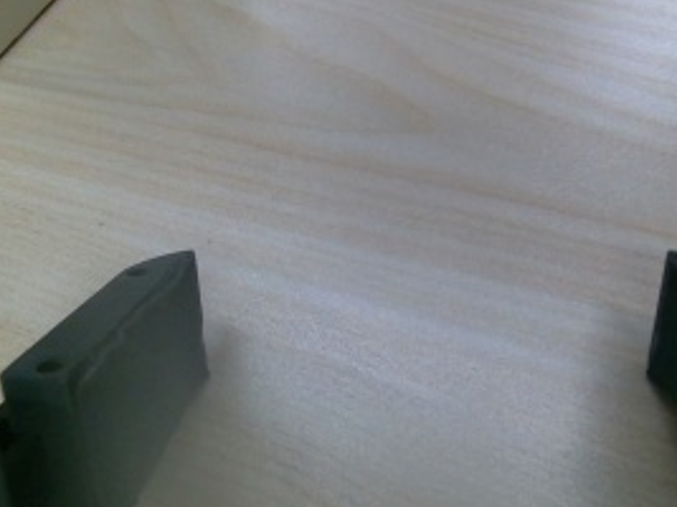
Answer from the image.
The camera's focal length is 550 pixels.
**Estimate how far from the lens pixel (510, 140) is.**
16 cm

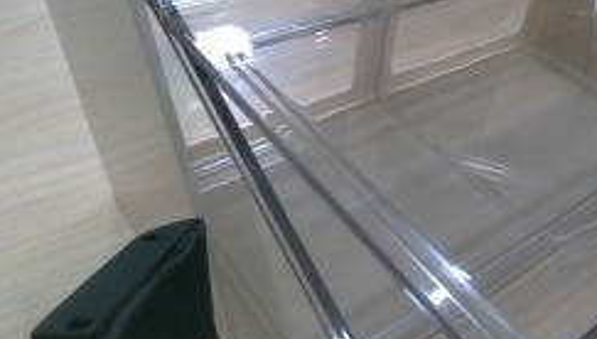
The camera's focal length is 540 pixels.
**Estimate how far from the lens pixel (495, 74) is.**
30 cm

